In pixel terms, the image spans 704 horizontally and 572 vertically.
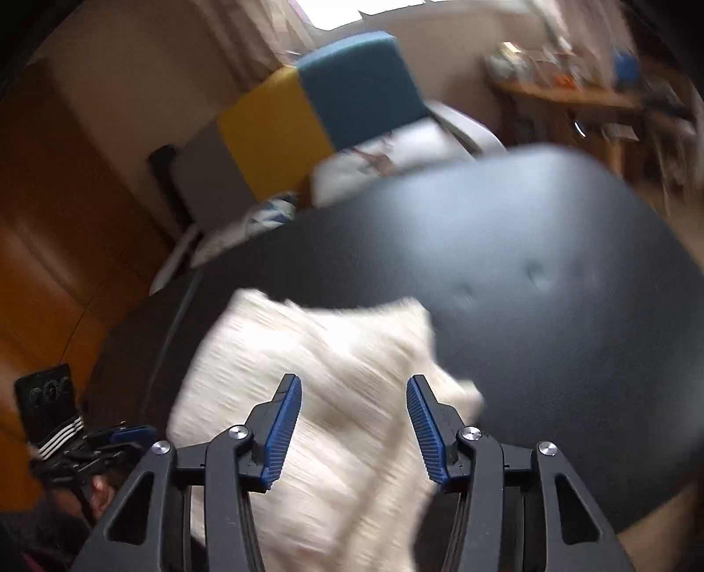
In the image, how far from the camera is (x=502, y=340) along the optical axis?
0.18m

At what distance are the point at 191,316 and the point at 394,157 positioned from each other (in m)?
0.64

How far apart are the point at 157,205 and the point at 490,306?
70.72 inches

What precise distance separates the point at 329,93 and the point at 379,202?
70.1 cm

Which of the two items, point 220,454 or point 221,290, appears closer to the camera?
point 220,454

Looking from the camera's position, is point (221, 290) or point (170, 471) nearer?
point (170, 471)

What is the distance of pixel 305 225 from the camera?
1.414 feet

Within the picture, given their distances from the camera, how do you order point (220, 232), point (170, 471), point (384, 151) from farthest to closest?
point (220, 232), point (384, 151), point (170, 471)

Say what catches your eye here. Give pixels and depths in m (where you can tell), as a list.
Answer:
- wooden door (53,211)
- black table (550,317): 0.167 m

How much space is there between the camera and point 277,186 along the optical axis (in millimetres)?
981

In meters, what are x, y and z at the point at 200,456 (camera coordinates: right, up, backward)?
(-0.046, -0.046, -0.064)

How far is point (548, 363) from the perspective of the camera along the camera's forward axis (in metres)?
0.15

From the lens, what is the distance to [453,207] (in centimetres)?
29.6

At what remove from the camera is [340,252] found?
1.100ft

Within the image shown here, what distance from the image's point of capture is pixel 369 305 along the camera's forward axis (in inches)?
10.21

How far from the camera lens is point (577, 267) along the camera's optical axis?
17.5cm

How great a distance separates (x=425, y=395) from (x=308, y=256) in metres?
0.30

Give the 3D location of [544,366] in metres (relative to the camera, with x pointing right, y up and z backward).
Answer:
(0.136, -0.042, -0.149)
